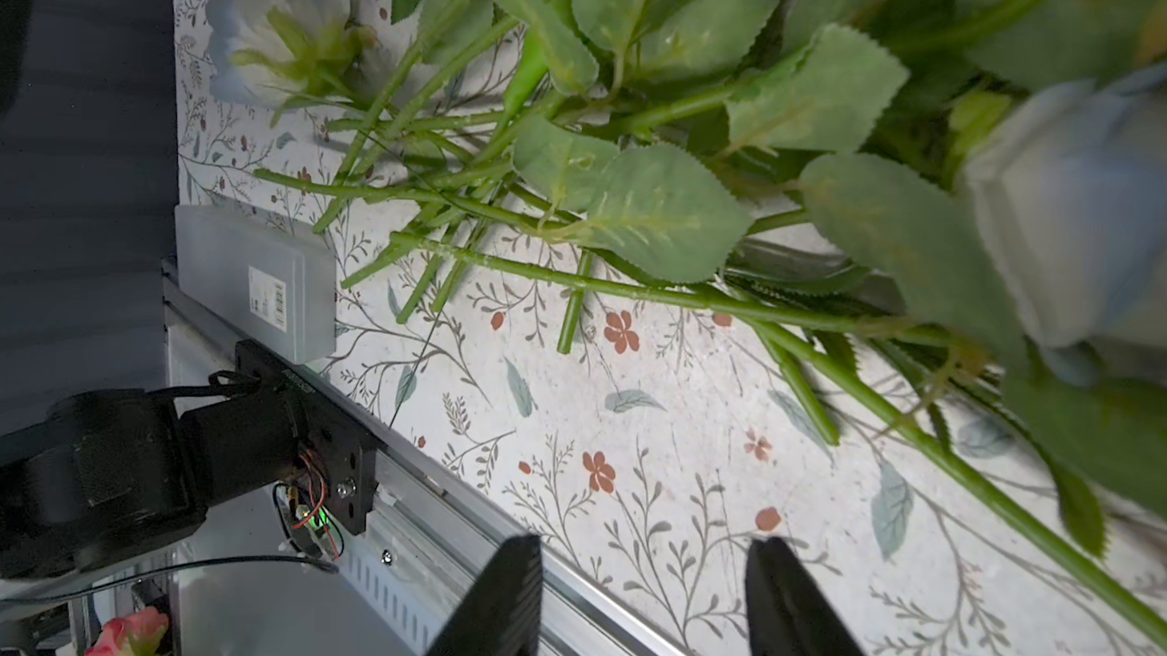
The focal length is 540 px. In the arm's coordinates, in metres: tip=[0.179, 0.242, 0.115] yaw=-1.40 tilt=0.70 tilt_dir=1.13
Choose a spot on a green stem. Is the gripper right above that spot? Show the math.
Green stem: at (1075, 562)
Spot straight below the gripper: (831, 396)
Gap right in the image: about 0.066 m
Gap up in the image: about -0.024 m
Image right, in the arm's axes = (cos(yaw), sin(yaw)) = (cos(-1.40), sin(-1.40)) = (0.170, -0.985)
Image up, in the arm's axes = (-sin(yaw), cos(yaw)) = (0.985, 0.170)
Move = gap right * image right + gap up * image up = 0.066 * (0.170, -0.985) + (-0.024) * (0.985, 0.170) = (-0.012, -0.069) m
Target = tip + move = (0.179, 0.242) + (-0.012, -0.069) = (0.167, 0.173) m
Length of the move = sqrt((-0.012)^2 + (-0.069)^2) = 0.070 m
Lined up (within 0.02 m)? 0.070 >= 0.02, so no
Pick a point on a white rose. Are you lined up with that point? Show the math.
White rose: at (1133, 205)
Spot straight below the gripper: (831, 396)
Gap right in the image: about 0.065 m
Gap up in the image: about 0.060 m
Image right, in the arm's axes = (cos(yaw), sin(yaw)) = (cos(-1.40), sin(-1.40)) = (0.170, -0.985)
Image up, in the arm's axes = (-sin(yaw), cos(yaw)) = (0.985, 0.170)
Move = gap right * image right + gap up * image up = 0.065 * (0.170, -0.985) + 0.060 * (0.985, 0.170) = (0.070, -0.054) m
Target = tip + move = (0.179, 0.242) + (0.070, -0.054) = (0.249, 0.188) m
Length of the move = sqrt(0.070^2 + (-0.054)^2) = 0.088 m
Lined up (within 0.02 m)? 0.088 >= 0.02, so no
